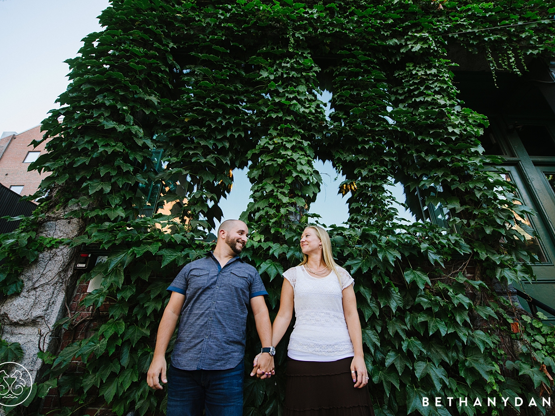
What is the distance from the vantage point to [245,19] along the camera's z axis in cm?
377

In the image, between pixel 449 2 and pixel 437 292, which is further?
pixel 449 2

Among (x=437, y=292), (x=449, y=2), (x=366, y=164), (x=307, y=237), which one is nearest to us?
(x=307, y=237)

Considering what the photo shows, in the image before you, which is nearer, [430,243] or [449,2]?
[430,243]

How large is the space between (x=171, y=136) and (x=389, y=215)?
2.92 metres

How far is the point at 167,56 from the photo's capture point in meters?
3.59

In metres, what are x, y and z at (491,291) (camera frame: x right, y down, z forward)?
(2.29, 0.88, 2.49)

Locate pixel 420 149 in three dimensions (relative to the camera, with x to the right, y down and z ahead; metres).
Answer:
(1.93, -0.78, 3.20)

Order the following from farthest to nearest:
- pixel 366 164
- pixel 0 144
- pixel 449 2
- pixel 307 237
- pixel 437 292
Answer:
pixel 0 144
pixel 449 2
pixel 366 164
pixel 437 292
pixel 307 237

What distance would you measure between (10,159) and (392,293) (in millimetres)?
28896

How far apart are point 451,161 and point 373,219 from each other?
4.40ft

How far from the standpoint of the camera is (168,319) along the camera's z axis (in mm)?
1755

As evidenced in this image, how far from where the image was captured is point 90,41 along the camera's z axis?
341 cm

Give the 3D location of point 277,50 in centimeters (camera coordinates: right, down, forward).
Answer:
(1, -230, 362)

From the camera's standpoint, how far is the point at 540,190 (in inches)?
151

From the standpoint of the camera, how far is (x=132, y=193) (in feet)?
9.52

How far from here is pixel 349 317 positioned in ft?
5.82

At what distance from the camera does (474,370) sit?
212cm

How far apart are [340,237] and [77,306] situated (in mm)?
2699

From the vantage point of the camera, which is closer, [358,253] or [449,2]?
[358,253]

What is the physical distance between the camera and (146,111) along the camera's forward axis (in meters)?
3.23

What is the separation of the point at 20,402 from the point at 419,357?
3.36 meters

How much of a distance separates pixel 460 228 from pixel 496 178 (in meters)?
0.74
